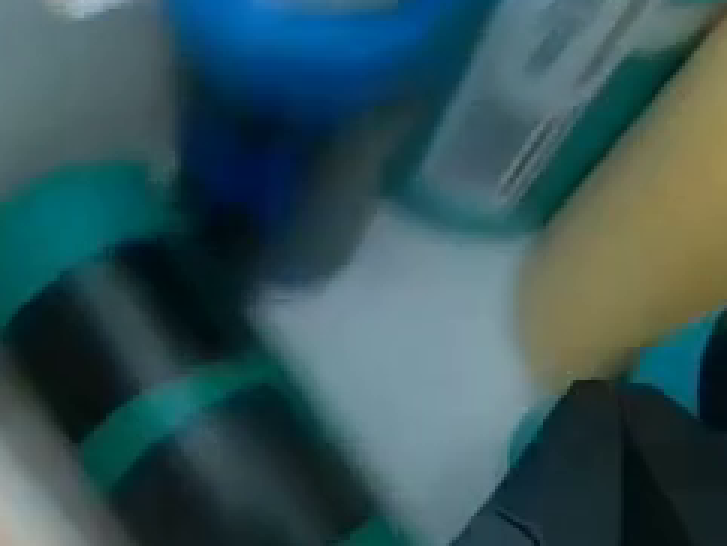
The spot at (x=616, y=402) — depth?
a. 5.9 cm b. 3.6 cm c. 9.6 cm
c
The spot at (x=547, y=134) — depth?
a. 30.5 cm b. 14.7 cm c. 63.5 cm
b
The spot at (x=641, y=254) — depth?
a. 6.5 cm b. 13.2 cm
b
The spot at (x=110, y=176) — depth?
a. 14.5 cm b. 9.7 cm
a
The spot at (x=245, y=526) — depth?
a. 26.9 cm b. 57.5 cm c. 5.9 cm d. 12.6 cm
d
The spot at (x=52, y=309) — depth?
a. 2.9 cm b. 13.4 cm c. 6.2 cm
b
